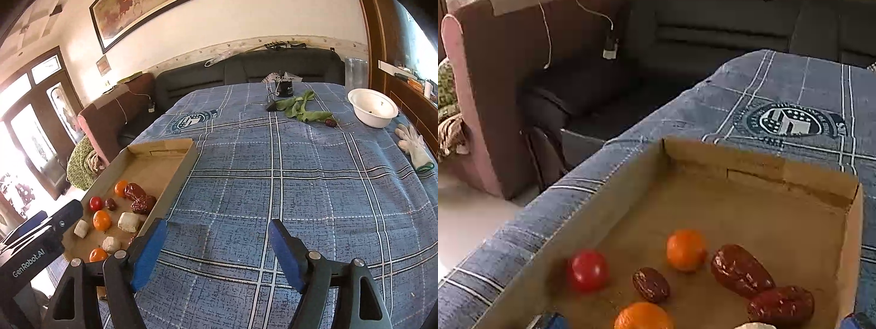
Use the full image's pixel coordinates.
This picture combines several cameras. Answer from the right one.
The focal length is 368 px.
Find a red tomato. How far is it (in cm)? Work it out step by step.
Position in the image: (588, 269)
Endpoints: (583, 250), (591, 292)
Size in the image = sqrt((591 - 583)^2 + (292 - 250)^2) = 43 px
Real size: about 3.0 cm
Depth = focal length * real size / size in the image = 368 * 3.0 / 43 = 25.7 cm
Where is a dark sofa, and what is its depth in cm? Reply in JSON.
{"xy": [766, 32], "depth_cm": 129.5}
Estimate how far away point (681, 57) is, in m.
1.45
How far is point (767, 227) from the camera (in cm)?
30.9
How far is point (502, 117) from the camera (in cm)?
130.8
